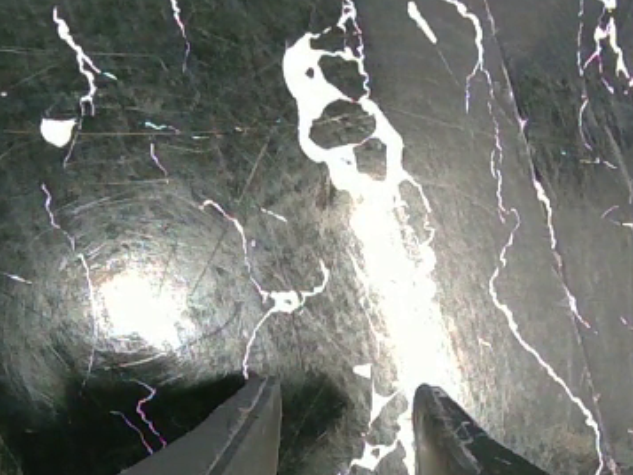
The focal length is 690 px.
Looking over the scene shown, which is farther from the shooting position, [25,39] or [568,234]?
[568,234]

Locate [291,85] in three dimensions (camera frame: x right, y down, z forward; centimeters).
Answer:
(-0.5, -3.4, 16.1)

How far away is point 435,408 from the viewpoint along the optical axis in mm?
126

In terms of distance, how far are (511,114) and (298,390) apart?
9.3 cm

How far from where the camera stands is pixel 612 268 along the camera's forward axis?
0.649 feet

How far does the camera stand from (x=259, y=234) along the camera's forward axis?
15.5cm

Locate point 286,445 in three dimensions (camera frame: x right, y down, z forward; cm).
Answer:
(-0.7, 4.7, 15.2)

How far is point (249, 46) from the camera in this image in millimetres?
158

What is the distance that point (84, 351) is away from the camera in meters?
0.138

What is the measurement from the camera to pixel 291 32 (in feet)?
0.533

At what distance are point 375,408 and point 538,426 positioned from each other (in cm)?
5.2

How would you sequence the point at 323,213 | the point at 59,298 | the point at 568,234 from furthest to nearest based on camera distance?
the point at 568,234 > the point at 323,213 > the point at 59,298

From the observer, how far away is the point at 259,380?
148 millimetres

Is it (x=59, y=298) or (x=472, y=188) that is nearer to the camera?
(x=59, y=298)

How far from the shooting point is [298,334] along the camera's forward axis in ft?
0.512

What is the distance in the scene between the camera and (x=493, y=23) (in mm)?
187

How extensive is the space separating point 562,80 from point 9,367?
158 mm

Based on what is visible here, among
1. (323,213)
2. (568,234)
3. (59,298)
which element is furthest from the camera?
(568,234)

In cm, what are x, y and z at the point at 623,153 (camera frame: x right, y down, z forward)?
(9.1, -2.5, 20.3)

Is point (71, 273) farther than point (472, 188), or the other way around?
point (472, 188)

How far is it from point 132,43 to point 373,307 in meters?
0.078

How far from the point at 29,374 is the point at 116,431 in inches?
0.79

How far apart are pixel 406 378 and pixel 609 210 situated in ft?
0.271
